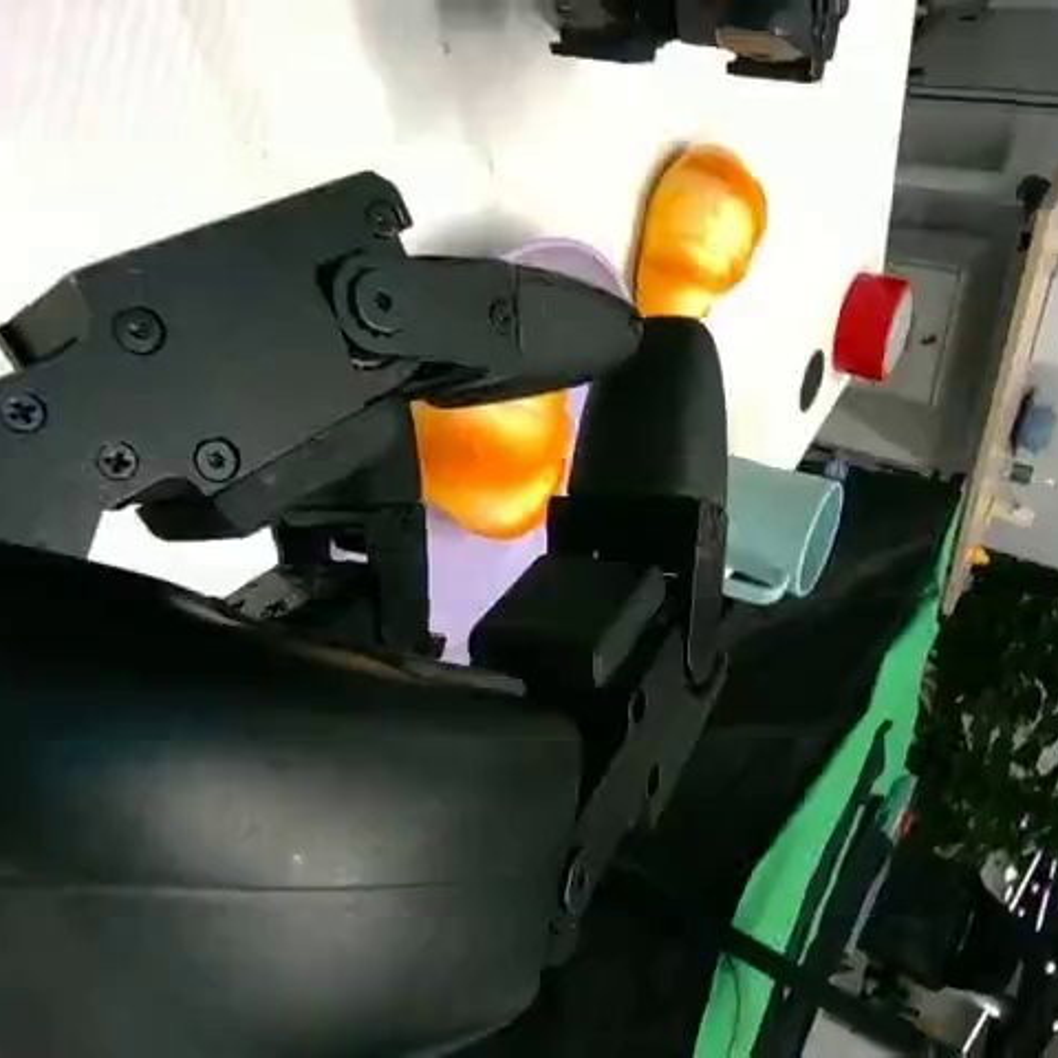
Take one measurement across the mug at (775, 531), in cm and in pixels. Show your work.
True span ≈ 8.8 cm
Edges: (761, 605), (788, 473)
Span in pixels = √((788 − 761)² + (605 − 473)²) = 135 px
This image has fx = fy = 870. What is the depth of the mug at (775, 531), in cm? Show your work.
Depth = focal length × true span ÷ span in pixels = 870 × 8.8 ÷ 135 = 56.7 cm
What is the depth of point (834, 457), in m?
1.27
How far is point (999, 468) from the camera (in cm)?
220.2
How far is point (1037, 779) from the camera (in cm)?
404.2
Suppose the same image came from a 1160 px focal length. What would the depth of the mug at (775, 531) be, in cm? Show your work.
Depth = focal length × true span ÷ span in pixels = 1160 × 8.8 ÷ 135 = 75.6 cm
